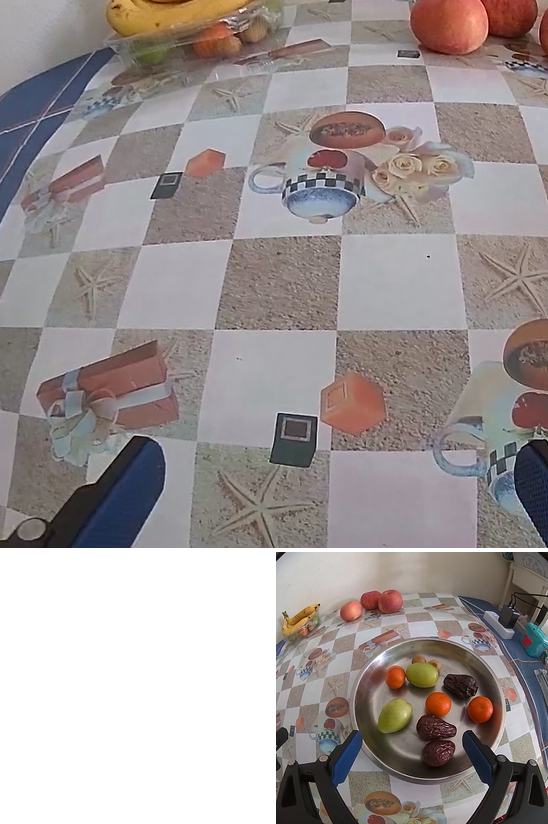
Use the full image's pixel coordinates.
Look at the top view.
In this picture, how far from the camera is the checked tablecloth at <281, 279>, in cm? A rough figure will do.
Seen from the camera, the checked tablecloth at <281, 279> lies at a depth of 24cm.

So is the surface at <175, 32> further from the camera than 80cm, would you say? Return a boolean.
False

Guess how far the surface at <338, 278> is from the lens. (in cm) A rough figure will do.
By my estimate, the surface at <338, 278> is 23cm from the camera.

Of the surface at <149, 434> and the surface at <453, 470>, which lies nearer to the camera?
From the camera's viewpoint, the closer of the surface at <149, 434> and the surface at <453, 470> is the surface at <453, 470>.

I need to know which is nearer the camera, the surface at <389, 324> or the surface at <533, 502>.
The nearer to the camera, of the surface at <389, 324> and the surface at <533, 502>, is the surface at <533, 502>.

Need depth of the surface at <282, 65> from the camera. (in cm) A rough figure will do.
From where the picture was taken, the surface at <282, 65> is about 36cm away.

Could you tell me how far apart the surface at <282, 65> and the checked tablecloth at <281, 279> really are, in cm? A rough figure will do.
The vector from the surface at <282, 65> to the checked tablecloth at <281, 279> has a length of 23cm.

